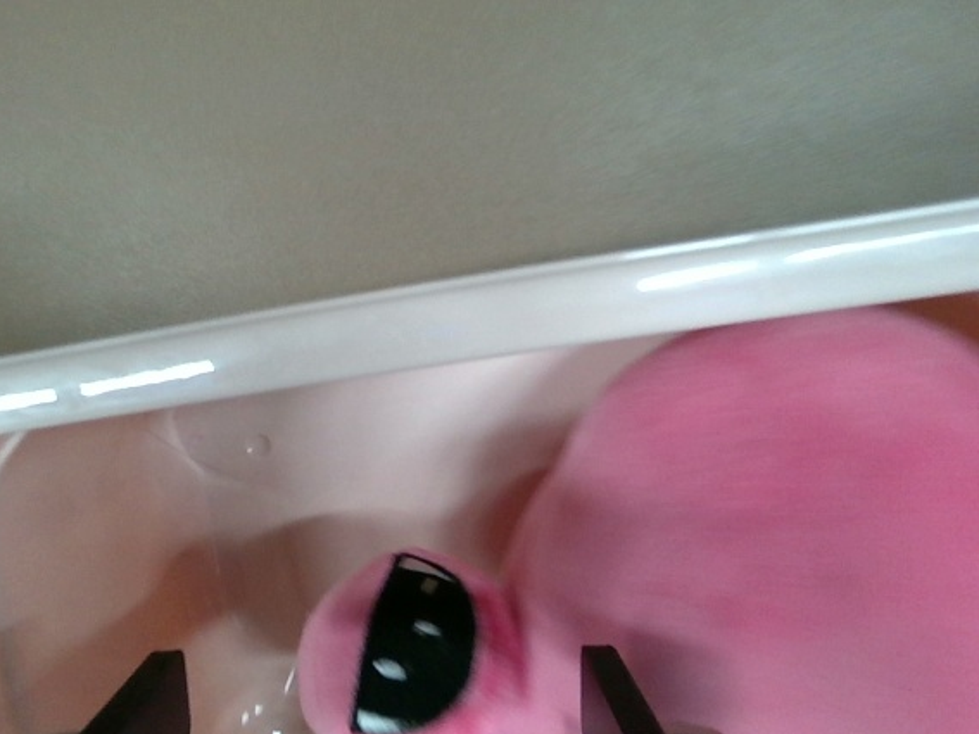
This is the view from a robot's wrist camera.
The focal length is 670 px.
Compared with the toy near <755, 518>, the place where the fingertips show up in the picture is lower.
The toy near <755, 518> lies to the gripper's right.
